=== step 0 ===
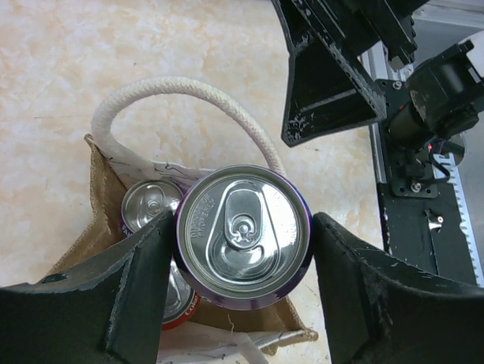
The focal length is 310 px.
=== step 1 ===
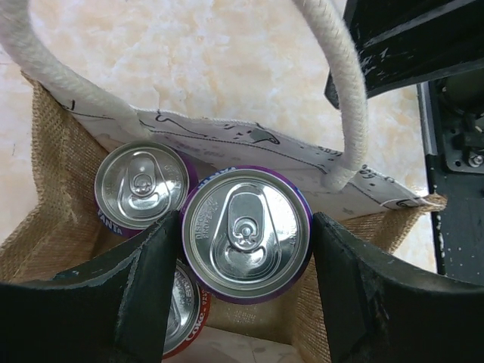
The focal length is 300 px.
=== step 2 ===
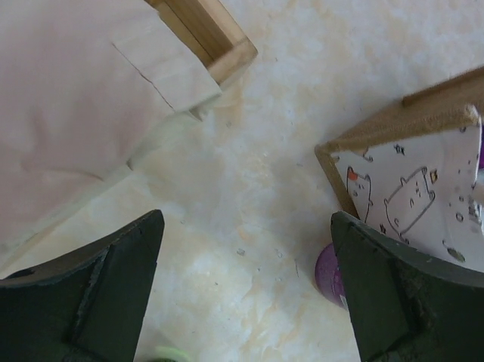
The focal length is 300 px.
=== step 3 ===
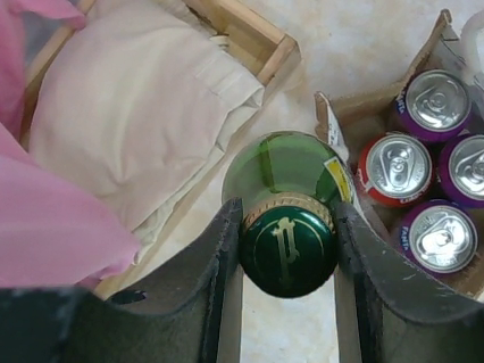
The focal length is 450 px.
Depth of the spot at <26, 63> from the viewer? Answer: around 51.1 centimetres
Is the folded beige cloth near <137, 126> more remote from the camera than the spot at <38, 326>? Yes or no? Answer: yes
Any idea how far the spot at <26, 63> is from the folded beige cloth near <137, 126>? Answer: around 16.1 centimetres
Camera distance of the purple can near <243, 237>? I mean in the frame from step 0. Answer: around 12.7 centimetres
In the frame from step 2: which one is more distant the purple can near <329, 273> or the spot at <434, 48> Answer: the spot at <434, 48>
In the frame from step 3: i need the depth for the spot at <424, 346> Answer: around 3.2 centimetres
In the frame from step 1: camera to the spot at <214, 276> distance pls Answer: around 12.3 centimetres
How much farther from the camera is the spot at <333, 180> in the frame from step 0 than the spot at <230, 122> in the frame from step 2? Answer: 14.4 centimetres
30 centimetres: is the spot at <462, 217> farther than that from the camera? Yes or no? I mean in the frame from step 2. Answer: no
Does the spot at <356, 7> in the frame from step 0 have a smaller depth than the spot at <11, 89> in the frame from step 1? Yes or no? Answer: yes
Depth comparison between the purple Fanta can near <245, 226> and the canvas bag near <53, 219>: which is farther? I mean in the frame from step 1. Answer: the canvas bag
